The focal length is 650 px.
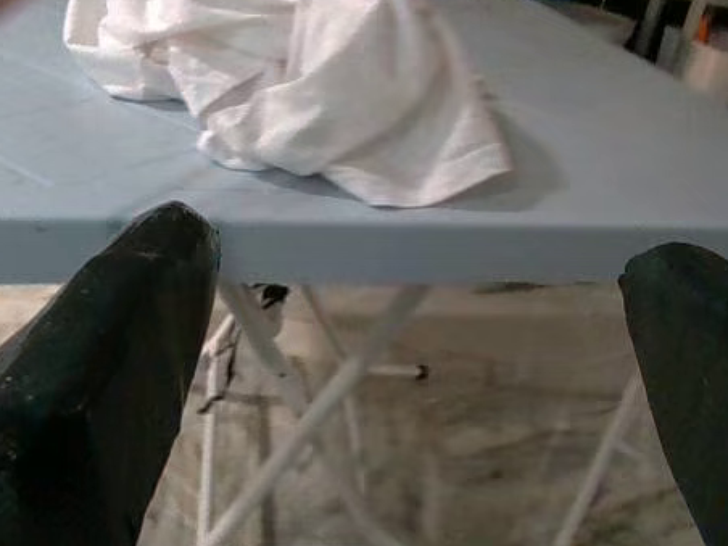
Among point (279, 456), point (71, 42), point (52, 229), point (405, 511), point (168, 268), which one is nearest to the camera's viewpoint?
point (168, 268)

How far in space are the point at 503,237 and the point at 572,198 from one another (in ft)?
0.260

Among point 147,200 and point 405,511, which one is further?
point 405,511

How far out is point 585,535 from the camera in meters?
1.074

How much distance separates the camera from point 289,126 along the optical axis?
1.097ft

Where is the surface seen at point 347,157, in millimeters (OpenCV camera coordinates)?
(-10, -63, 353)

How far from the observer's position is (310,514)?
1.038m

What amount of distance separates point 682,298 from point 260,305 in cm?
59.1

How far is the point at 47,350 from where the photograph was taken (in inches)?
2.46

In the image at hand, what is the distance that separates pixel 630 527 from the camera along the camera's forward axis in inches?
43.39

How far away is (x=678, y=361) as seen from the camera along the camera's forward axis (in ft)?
0.279

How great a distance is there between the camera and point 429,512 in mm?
1071

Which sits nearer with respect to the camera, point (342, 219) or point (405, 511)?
point (342, 219)

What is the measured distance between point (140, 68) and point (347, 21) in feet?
0.506

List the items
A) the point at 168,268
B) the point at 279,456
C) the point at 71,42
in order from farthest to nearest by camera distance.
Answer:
1. the point at 279,456
2. the point at 71,42
3. the point at 168,268

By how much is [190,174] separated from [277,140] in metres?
0.061

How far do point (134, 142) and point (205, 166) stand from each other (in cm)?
5.4

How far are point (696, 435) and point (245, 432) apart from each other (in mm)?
1139

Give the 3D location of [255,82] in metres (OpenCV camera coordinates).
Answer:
(-0.065, -0.113, 0.384)

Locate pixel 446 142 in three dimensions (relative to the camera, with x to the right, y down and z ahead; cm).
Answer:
(4.6, -7.3, 36.4)

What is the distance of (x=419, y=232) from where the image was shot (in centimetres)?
34.5

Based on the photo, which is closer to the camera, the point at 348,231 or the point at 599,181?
the point at 348,231

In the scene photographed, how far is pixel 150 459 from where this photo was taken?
0.075 metres
